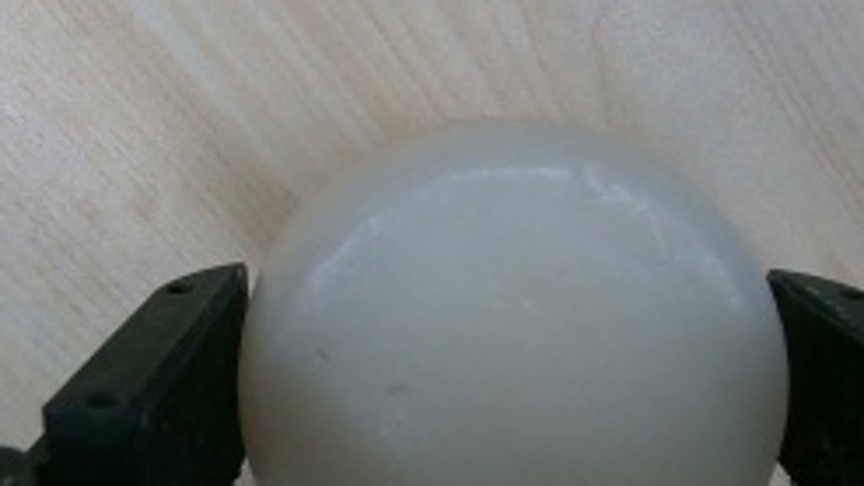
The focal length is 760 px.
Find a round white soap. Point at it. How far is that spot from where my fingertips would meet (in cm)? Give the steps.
Where the fingertips would meet: at (496, 313), depth ≈ 11.2 cm
Round white soap: at (515, 358), depth ≈ 7.5 cm
Forward = object depth - fingertip depth = 7.5 - 11.2 = -3.7 cm
Right of the fingertips ≈ -0.1 cm
Down from the fingertips ≈ 0.2 cm
Distance = √(forward² + right² + down²) = √((-3.7)² + (-0.1)² + 0.2²) = 3.7 cm
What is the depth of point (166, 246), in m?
0.129
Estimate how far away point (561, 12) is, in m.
0.128
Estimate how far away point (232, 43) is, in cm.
12.4
